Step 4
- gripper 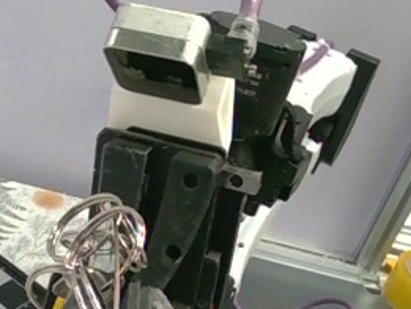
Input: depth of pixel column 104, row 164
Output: Somewhere near 12.0 in.
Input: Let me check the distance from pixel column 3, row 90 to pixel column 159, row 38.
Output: 23.8 in or so.
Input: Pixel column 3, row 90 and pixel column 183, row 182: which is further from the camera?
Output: Pixel column 3, row 90 sits farther back.
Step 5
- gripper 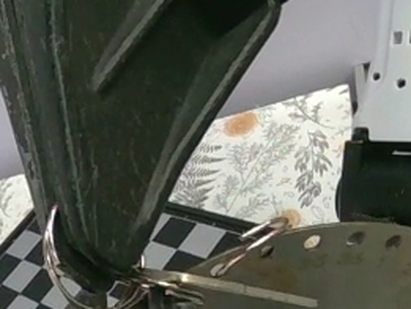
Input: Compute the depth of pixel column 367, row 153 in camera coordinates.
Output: About 17.8 in from the camera.
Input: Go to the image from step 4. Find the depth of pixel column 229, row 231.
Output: Somewhere near 12.9 in.
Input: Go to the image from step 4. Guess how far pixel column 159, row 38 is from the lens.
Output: 11.2 in from the camera.
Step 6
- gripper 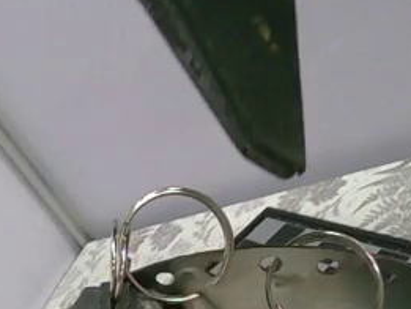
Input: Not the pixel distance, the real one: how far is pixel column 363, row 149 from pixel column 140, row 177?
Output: It comes to 12.4 in.
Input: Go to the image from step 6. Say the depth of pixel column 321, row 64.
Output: 30.4 in, roughly.
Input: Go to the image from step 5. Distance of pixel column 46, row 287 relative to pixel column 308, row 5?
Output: Approximately 15.9 in.
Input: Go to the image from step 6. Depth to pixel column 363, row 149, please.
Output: Its depth is about 32.1 in.
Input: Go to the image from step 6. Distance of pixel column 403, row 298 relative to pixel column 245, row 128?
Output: 2.3 in or so.
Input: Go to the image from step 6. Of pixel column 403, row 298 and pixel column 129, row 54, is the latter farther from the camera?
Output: yep
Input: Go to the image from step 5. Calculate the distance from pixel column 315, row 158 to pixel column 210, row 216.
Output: I get 4.9 in.
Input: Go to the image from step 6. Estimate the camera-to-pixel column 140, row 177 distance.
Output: 38.1 in from the camera.
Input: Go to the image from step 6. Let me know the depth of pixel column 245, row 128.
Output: Somewhere near 4.7 in.
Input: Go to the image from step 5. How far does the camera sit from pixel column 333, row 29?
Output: I'd estimate 30.0 in.
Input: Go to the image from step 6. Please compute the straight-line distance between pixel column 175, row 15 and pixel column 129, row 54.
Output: About 29.4 in apart.
